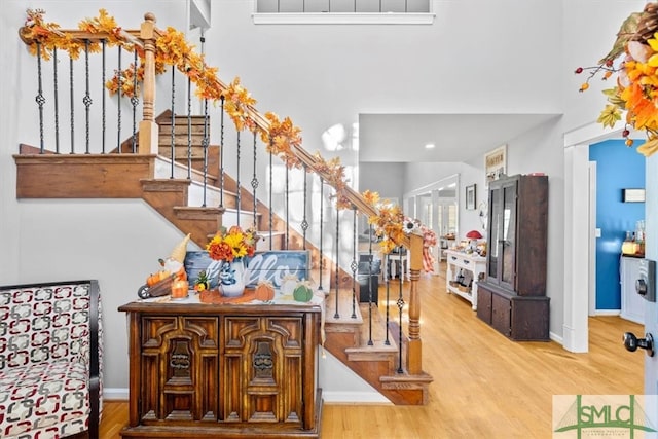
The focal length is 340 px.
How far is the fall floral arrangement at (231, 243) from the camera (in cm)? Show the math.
Opposite edges: (206, 250), (257, 236)
Actual size ≈ 30.9 cm
Size in pixels = √((257 − 206)² + (250 − 236)²) = 53 px
Depth = focal length × actual size ÷ size in pixels = 340 × 30.9 ÷ 53 = 198.2 cm
